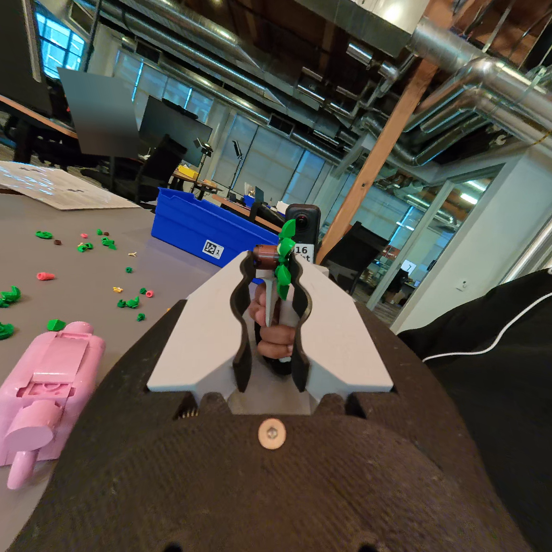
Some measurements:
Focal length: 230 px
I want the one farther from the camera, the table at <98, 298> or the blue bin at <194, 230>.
The blue bin
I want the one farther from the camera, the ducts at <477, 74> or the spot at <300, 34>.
The spot at <300, 34>
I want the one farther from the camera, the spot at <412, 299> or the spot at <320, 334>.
The spot at <412, 299>
